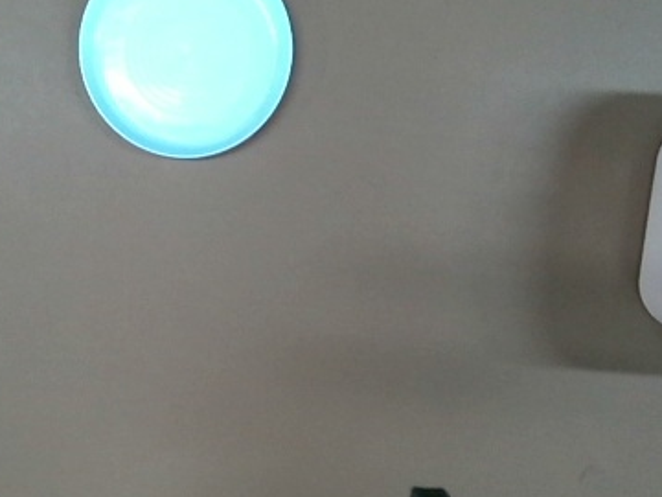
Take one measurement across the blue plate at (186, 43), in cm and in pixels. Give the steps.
Real size ≈ 18.4 cm
Opposite edges: (79, 48), (291, 48)
Apparent size = 291 − 79 = 212 px
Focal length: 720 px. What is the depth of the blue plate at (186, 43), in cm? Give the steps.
Depth = focal length × real size / apparent size = 720 × 18.4 / 212 = 62.5 cm
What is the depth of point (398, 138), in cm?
64.4
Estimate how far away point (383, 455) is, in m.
0.69
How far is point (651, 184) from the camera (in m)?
0.65
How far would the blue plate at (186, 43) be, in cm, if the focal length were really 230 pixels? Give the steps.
Depth = focal length × real size / apparent size = 230 × 18.4 / 212 = 20.0 cm
